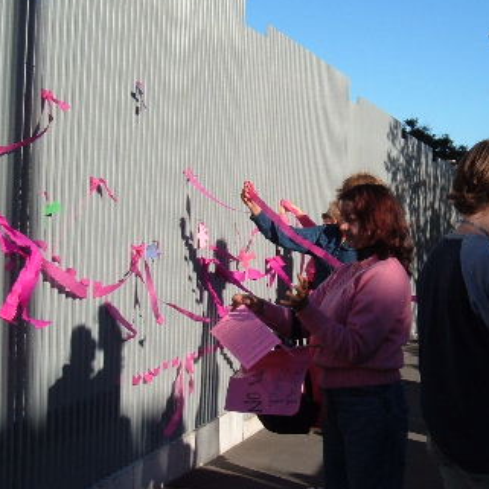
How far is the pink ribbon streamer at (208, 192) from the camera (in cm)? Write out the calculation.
Edges: (184, 169), (232, 211)
Physical size ≈ 42.7 cm
Size in the image = sqrt((232 - 184)^2 + (211 - 169)^2) = 64 px
Focal length ≈ 1030 px
Distance from the camera = focal length * physical size / size in the image = 1030 * 42.7 / 64 = 687.2 cm
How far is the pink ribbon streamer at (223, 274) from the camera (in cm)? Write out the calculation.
Edges: (200, 264), (248, 289)
Physical size ≈ 38.8 cm
Size in the image = sqrt((248 - 200)^2 + (289 - 264)^2) = 54 px
Distance from the camera = focal length * physical size / size in the image = 1030 * 38.8 / 54 = 740.1 cm
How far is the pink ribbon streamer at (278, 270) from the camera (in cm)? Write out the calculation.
Edges: (275, 255), (287, 286)
Physical size ≈ 27.0 cm
Size in the image = sqrt((287 - 275)^2 + (286 - 255)^2) = 33 px
Distance from the camera = focal length * physical size / size in the image = 1030 * 27.0 / 33 = 842.7 cm
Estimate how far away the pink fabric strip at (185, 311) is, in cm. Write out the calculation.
Edges: (164, 304), (211, 322)
Physical size ≈ 34.0 cm
Size in the image = sqrt((211 - 164)^2 + (322 - 304)^2) = 50 px
Distance from the camera = focal length * physical size / size in the image = 1030 * 34.0 / 50 = 700.4 cm
